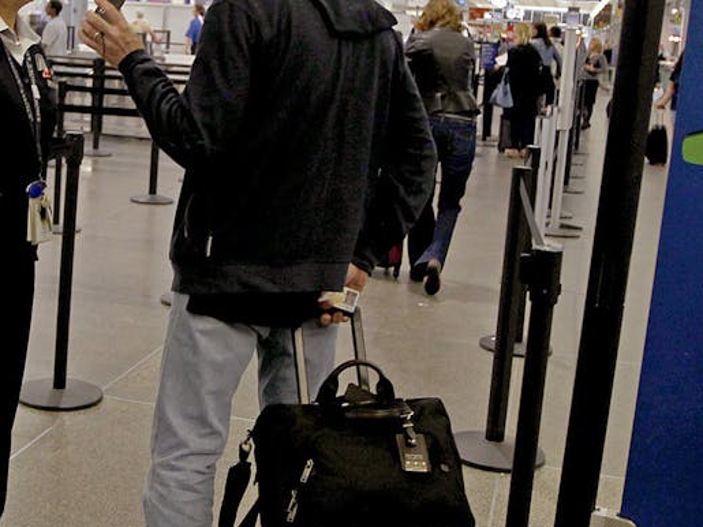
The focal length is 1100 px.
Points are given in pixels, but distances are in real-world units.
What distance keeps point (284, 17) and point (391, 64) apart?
0.37 metres

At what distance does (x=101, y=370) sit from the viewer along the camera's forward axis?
4975 millimetres

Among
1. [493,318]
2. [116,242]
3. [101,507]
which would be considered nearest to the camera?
[101,507]

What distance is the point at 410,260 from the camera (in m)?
7.67

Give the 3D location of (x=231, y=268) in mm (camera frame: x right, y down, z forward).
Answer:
(-262, 9, 2355)

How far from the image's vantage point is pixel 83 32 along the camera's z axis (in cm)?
239

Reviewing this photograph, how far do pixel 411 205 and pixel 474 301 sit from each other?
4.38m

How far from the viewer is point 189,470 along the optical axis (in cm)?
243

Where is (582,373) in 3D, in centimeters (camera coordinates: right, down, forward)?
(42, 20, 216)

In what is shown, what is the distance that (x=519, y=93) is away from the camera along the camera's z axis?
34.5ft

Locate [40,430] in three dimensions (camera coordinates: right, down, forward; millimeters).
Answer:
(-1208, 647, 4200)

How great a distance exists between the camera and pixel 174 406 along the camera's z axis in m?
2.42

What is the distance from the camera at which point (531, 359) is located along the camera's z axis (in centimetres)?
238

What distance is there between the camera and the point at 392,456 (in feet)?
7.10

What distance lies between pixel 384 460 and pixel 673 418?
21.5 inches

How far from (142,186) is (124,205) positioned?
1.25m

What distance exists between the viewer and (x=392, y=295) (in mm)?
7042

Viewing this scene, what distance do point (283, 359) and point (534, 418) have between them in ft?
1.92

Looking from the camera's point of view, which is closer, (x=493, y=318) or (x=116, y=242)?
(x=493, y=318)

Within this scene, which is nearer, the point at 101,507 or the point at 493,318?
the point at 101,507

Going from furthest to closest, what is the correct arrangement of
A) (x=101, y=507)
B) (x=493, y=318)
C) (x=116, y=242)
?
(x=116, y=242)
(x=493, y=318)
(x=101, y=507)

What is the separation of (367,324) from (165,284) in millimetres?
1352
